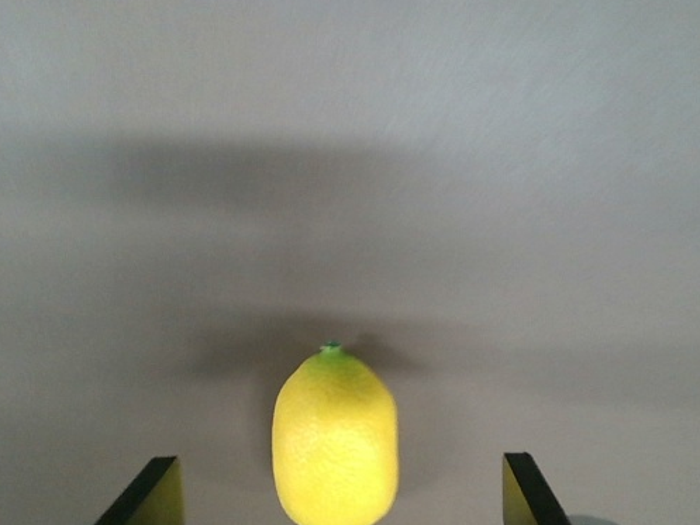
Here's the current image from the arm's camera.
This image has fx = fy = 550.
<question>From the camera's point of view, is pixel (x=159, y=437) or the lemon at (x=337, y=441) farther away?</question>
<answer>I think pixel (x=159, y=437).</answer>
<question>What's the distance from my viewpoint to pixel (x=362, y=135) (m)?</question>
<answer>It's roughly 0.252 m from the lens.</answer>
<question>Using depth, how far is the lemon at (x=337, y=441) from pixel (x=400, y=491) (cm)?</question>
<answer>Roughly 9.6 cm in a straight line.</answer>
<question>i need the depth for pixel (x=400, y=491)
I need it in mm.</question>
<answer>295 mm.</answer>
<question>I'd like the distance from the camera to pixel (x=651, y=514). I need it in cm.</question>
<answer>29.1 cm from the camera.</answer>
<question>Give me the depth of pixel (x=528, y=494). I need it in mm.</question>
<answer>That's 122 mm.</answer>
